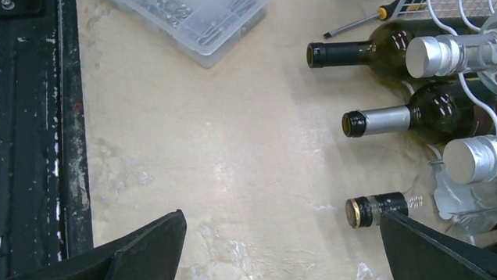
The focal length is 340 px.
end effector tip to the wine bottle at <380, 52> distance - 0.306 meters
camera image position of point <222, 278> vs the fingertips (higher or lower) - lower
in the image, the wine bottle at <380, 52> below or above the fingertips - above
